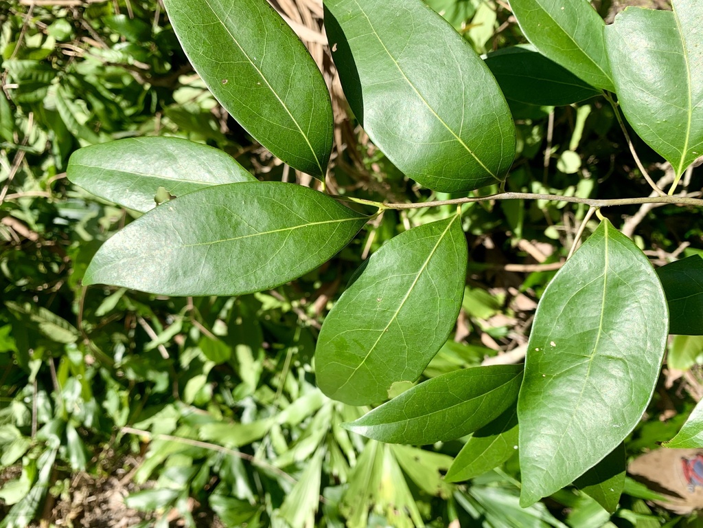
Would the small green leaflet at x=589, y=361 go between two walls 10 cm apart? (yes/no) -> Yes
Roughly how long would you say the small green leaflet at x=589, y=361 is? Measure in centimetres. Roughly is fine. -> The estimate for the length of the small green leaflet at x=589, y=361 is 10 cm.
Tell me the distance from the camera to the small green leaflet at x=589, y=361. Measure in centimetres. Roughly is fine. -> Relative to the camera, the small green leaflet at x=589, y=361 sits at a depth of 21 cm.
